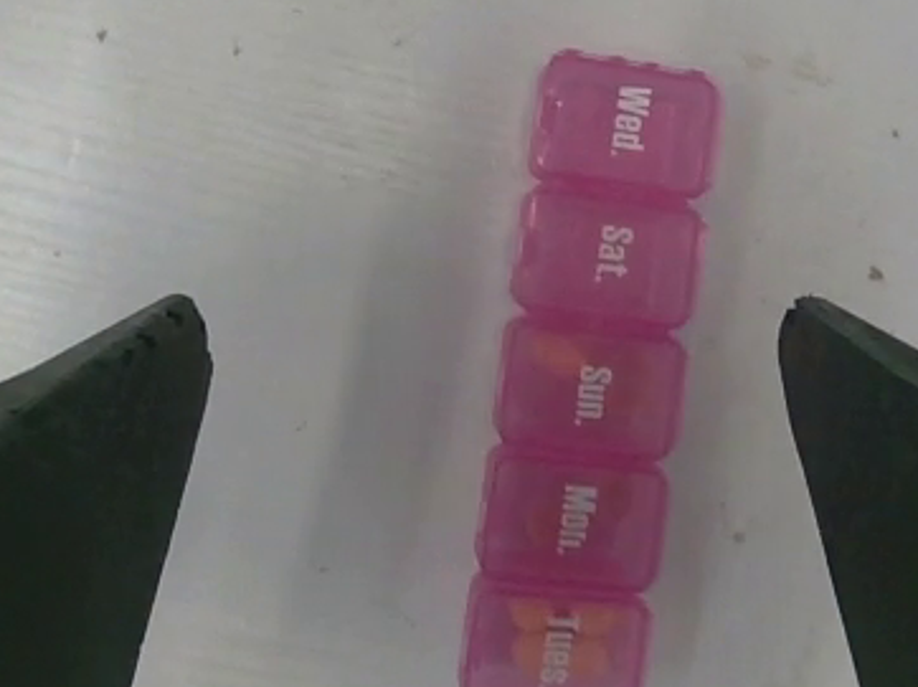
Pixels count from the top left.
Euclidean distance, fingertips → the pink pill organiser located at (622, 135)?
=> ~7.6 cm
